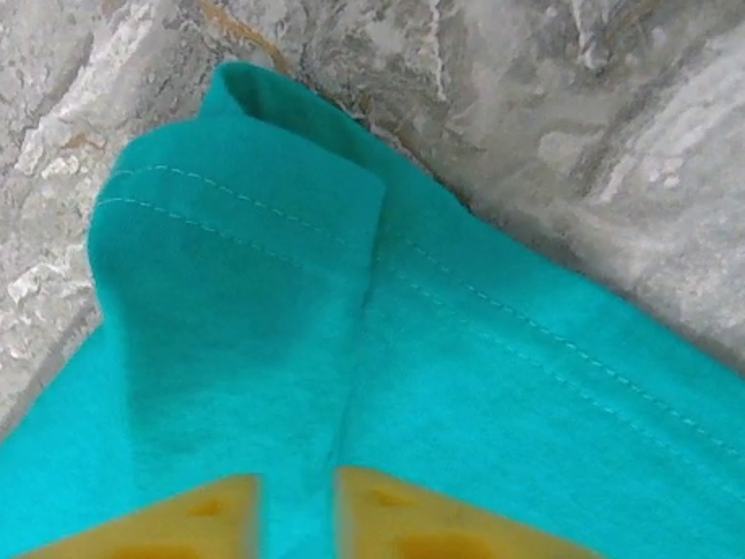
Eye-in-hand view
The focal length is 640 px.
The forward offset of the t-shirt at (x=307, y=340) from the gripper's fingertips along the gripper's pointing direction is 2.2 centimeters.
